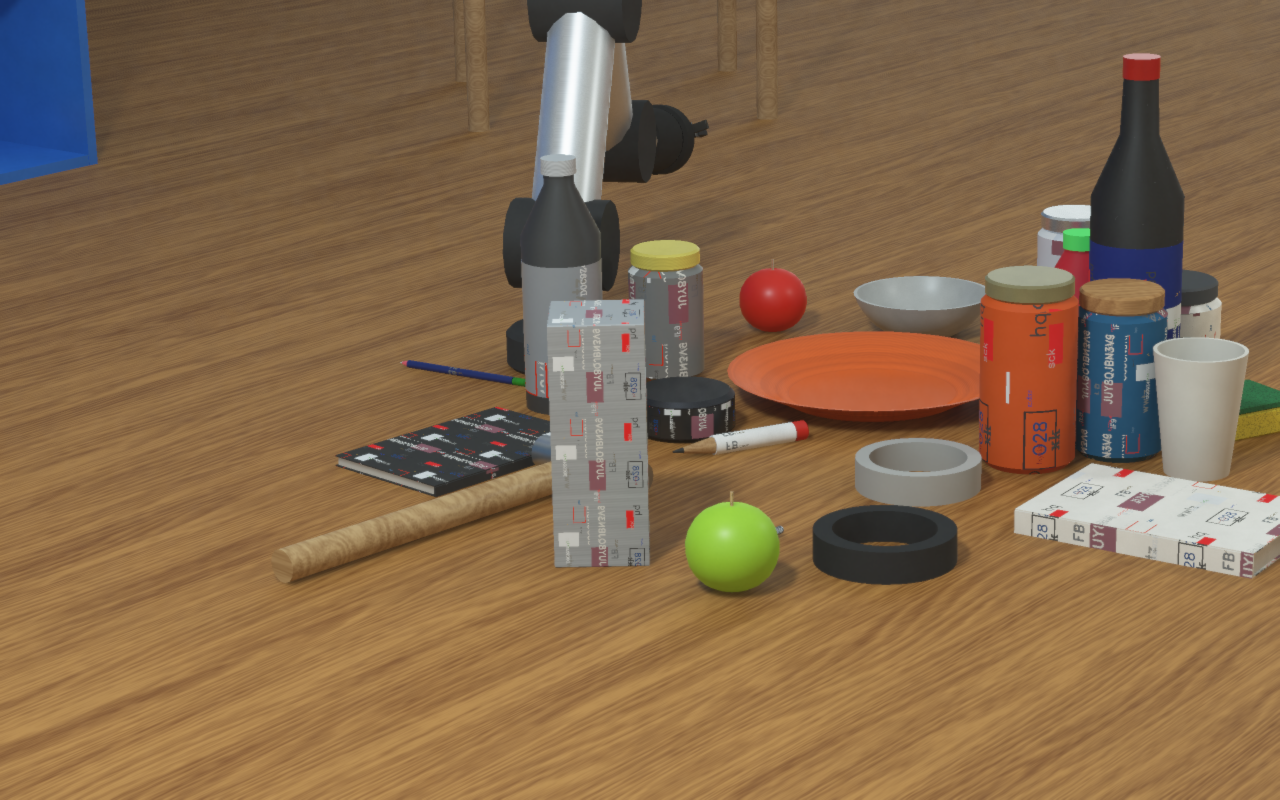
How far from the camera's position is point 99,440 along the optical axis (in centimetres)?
228.4

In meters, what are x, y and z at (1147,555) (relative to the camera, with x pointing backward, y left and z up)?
(-1.952, -0.363, -0.111)

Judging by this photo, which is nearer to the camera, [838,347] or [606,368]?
[606,368]

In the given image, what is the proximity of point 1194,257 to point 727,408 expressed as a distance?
0.77 meters

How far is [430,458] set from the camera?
2186 millimetres

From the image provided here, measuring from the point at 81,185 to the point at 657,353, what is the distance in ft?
3.74

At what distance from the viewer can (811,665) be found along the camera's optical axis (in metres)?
1.77

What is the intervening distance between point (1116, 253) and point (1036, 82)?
162.3cm

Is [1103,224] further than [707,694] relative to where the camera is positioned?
Yes

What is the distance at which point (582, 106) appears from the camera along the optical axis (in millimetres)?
2440

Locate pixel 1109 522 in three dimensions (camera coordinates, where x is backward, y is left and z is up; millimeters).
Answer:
(-1974, -339, -89)

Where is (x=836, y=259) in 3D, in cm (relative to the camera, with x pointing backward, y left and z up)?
(-283.6, -20.4, 14.6)

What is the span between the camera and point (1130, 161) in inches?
87.06

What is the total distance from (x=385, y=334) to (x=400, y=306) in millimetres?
105

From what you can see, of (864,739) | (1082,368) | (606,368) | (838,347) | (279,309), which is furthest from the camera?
(279,309)

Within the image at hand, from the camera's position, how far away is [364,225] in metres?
3.04

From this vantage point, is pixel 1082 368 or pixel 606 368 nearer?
pixel 606 368

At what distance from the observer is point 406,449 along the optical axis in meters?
2.21

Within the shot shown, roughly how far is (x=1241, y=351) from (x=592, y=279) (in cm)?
54.3

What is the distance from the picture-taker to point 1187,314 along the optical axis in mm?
2300

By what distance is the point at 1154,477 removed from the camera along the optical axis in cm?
207.0

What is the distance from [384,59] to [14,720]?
8.215 feet

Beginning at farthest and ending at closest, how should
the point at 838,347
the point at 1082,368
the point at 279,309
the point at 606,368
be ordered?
the point at 279,309 → the point at 838,347 → the point at 1082,368 → the point at 606,368
